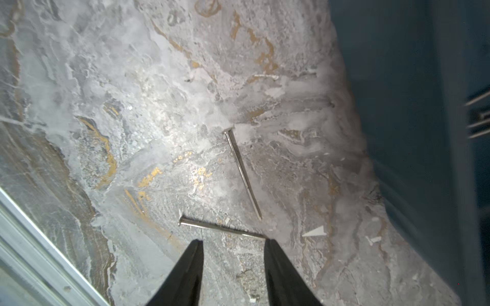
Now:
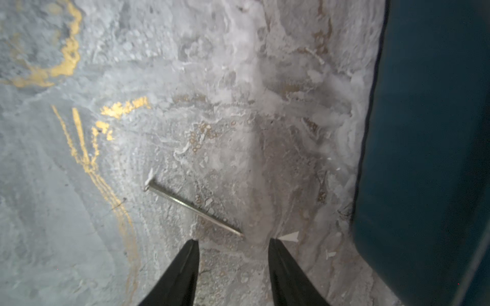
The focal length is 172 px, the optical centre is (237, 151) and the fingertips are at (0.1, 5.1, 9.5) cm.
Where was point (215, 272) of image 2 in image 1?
[256, 270]
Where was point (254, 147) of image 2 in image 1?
[245, 170]
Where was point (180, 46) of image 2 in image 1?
[162, 127]
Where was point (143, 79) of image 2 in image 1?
[150, 157]
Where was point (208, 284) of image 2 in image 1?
[254, 279]
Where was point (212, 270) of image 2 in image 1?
[253, 269]
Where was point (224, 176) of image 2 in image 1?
[231, 199]
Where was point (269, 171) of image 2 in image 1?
[267, 184]
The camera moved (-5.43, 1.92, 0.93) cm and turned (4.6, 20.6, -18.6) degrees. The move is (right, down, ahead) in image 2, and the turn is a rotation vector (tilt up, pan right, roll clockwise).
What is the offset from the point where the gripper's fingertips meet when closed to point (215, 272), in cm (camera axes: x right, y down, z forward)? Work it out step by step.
Same point in image 1: (256, 270)
Lens distortion: small
Corrected for the turn = (256, 270) rotated by (-4.6, -20.6, 18.6) degrees = (146, 290)
Shift in x = 146 − 215 = -69 px
Pixels from centre = 146 − 237 = -91 px
Depth = (focal length × move right − pixels from centre × move ahead) / shift = (172 × (-5.43) − (-91) × 0.93) / (-69) = (-933.96 − (-84.63)) / (-69) = -849.33 / (-69) = 12.3 cm
Right of the camera ≈ -1.6 cm
Down from the camera ≈ 8.1 cm
From the fingertips = (right, down, depth) − fingertips = (-1.6, 8.1, 12.3) − (0.1, 5.1, 9.5) = (-1.7, 3.0, 2.8) cm
Would closing now pinch that exact spot? no
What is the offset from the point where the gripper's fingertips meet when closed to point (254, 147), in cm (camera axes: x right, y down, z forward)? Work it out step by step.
Same point in image 1: (245, 170)
Lens distortion: small
Corrected for the turn = (245, 170) rotated by (-4.6, -20.6, 18.6) degrees = (173, 177)
Shift in x = 173 − 254 = -81 px
Pixels from centre = 173 − 237 = -64 px
Depth = (focal length × move right − pixels from centre × move ahead) / shift = (172 × (-5.43) − (-64) × 0.93) / (-81) = (-933.96 − (-59.52)) / (-81) = -874.44 / (-81) = 10.8 cm
Right of the camera = (x − centre x) × depth / focal length = (254 − 237) × 10.8 / 172 = 1.1 cm
Down from the camera = (y − centre y) × depth / focal length = (147 − 151) × 10.8 / 172 = -0.3 cm
From the fingertips = (right, down, depth) − fingertips = (1.1, -0.3, 10.8) − (0.1, 5.1, 9.5) = (1.0, -5.4, 1.3) cm
Would closing now pinch that exact spot? no
